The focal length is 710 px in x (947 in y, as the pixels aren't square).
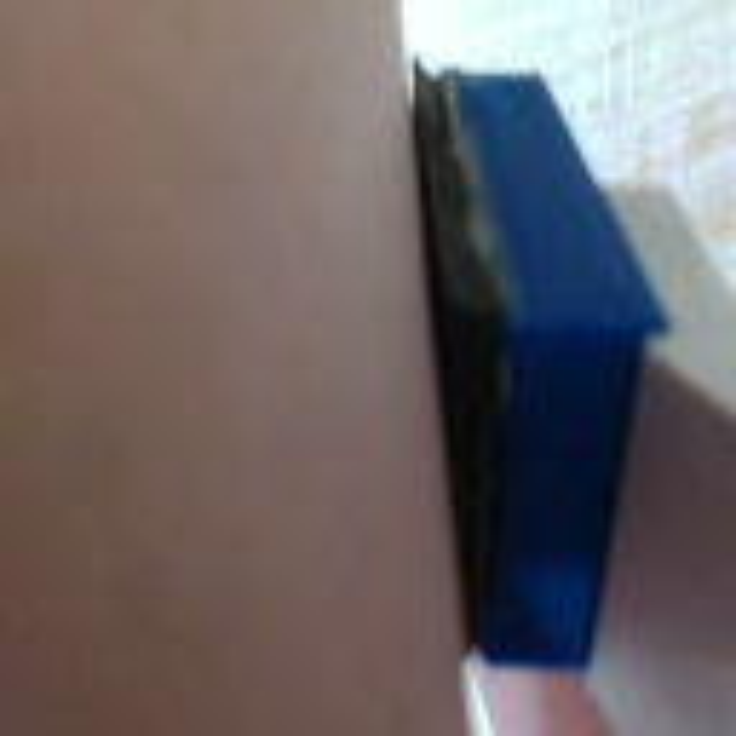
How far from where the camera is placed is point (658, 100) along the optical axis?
187 mm

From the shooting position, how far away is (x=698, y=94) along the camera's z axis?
0.188m

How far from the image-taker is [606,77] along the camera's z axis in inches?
7.21

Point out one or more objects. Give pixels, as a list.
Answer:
- pink cup [204, 376]

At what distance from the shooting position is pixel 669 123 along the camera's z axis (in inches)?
7.48

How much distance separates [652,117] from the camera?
0.189 meters

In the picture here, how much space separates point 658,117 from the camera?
189 mm

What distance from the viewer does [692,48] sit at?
7.19 inches
